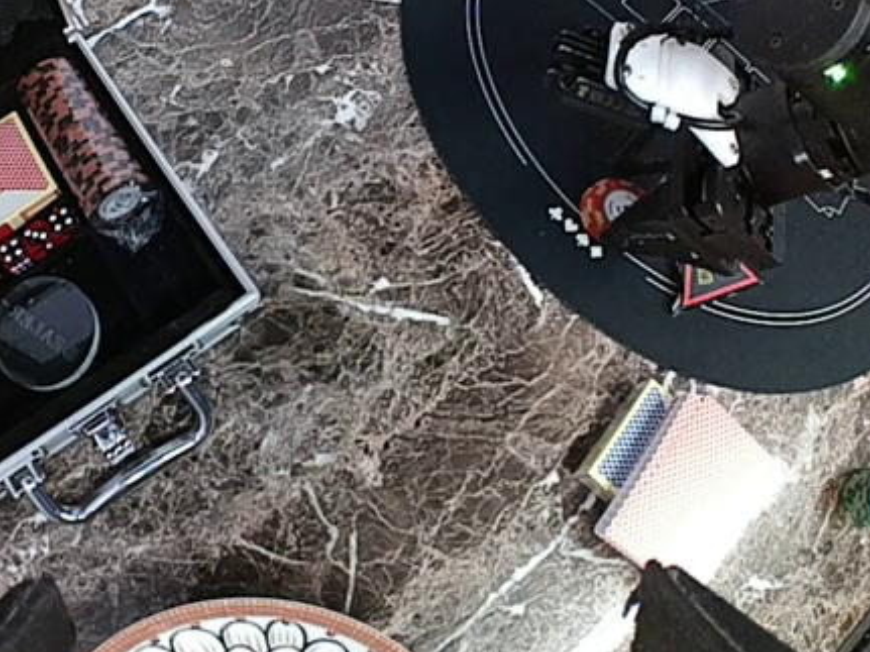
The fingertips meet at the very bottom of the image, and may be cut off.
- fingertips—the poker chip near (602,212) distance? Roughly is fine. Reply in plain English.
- About 34 cm straight-line.
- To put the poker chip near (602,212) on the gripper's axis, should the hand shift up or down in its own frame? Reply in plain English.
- Move down.
